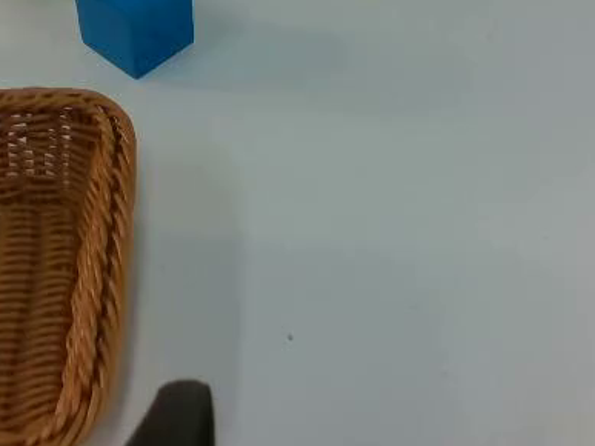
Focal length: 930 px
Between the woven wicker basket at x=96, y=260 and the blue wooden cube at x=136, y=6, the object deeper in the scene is the blue wooden cube.
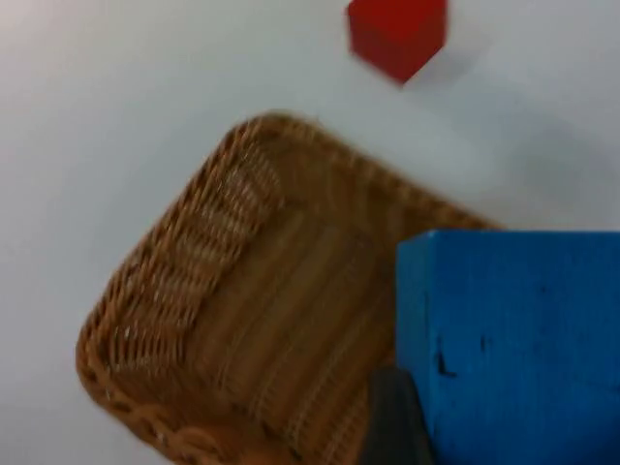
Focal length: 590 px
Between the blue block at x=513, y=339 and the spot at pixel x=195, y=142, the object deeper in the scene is the spot at pixel x=195, y=142.
